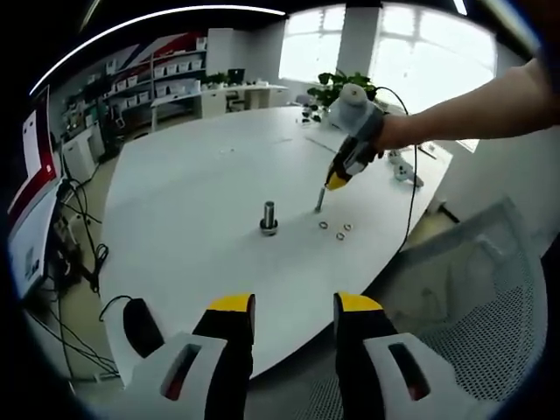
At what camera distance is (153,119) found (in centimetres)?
220.2

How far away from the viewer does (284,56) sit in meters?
3.170

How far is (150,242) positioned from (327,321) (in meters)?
0.368

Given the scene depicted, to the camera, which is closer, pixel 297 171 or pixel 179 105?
pixel 297 171

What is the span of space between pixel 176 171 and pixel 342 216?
507 millimetres

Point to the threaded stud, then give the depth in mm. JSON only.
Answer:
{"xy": [268, 218], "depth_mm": 335}

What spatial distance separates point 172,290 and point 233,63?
5996mm

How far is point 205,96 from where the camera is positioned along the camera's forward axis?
2330 mm

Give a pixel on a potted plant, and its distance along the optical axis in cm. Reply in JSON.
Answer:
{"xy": [325, 93], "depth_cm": 84.9}

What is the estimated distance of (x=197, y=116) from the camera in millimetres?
3106

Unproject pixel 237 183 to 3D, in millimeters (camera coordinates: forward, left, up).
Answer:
(471, 141, 78)

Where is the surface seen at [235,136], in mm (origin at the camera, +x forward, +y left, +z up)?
(719, 235, 323)

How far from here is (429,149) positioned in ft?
3.660

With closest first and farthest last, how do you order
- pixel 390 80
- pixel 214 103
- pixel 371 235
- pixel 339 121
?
pixel 339 121, pixel 371 235, pixel 390 80, pixel 214 103

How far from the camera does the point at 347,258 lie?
335 mm

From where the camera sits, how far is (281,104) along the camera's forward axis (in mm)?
3122

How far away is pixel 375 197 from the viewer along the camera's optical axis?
49.5 centimetres

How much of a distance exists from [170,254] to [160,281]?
60mm

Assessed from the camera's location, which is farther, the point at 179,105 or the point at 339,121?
the point at 179,105

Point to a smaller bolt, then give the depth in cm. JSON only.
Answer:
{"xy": [319, 200], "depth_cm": 40.2}

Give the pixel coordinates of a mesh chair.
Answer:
(473, 297)
